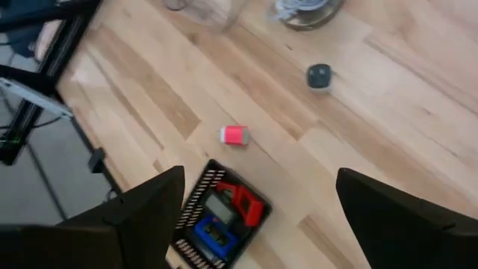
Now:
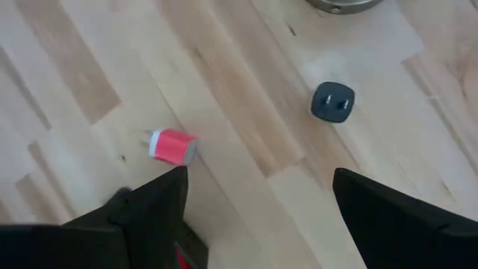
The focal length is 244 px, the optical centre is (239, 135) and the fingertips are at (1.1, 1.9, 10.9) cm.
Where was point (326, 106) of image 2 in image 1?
[314, 78]
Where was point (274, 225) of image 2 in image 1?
[312, 173]
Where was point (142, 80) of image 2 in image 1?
[210, 104]
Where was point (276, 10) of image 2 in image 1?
[276, 39]
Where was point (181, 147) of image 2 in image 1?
[239, 131]
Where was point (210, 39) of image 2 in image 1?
[243, 67]
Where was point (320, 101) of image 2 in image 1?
[311, 77]
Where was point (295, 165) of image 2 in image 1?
[314, 127]
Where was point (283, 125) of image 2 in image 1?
[298, 103]
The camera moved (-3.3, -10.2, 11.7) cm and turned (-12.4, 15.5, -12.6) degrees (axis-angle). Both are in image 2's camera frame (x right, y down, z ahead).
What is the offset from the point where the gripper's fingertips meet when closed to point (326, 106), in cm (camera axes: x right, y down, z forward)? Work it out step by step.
In image 1: (314, 78)
Lens distortion: small
With the camera's turn undone = (314, 78) rotated by (12.4, -15.5, 12.6) degrees = (265, 35)
Disparity in y = 35 − 106 = -71 px
Pixels from centre = 35 − 135 = -100 px
Depth = (focal length × move down − pixels from centre × move ahead) / disparity = (244 × (-10.2) − (-100) × 11.7) / (-71) = (-2488.8 − (-1170)) / (-71) = -1318.8 / (-71) = 18.6 cm
Right of the camera = (x − centre x) × depth / focal length = (326 − 239) × 18.6 / 244 = 6.6 cm
Down from the camera = (y − centre y) × depth / focal length = (106 − 135) × 18.6 / 244 = -2.2 cm
From the fingertips = (right, down, depth) − fingertips = (6.6, -2.2, 18.6) − (1.1, 1.9, 10.9) = (5.5, -4.1, 7.7) cm
Between the fingers? no
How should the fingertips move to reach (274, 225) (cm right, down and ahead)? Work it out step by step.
In image 1: (312, 173)
Lens distortion: small
With the camera's turn undone = (312, 173) rotated by (12.4, -15.5, 12.6) degrees = (240, 127)
Disparity in y = 127 − 225 = -98 px
Pixels from centre = 127 − 135 = -8 px
Depth = (focal length × move down − pixels from centre × move ahead) / disparity = (244 × (-10.2) − (-8) × 11.7) / (-98) = (-2488.8 − (-93.6)) / (-98) = -2395.2 / (-98) = 24.4 cm
Right of the camera = (x − centre x) × depth / focal length = (274 − 239) × 24.4 / 244 = 3.5 cm
Down from the camera = (y − centre y) × depth / focal length = (225 − 135) × 24.4 / 244 = 9.0 cm
From the fingertips = (right, down, depth) − fingertips = (3.5, 9.0, 24.4) − (1.1, 1.9, 10.9) = (2.4, 7.1, 13.5) cm
Between the fingers? no
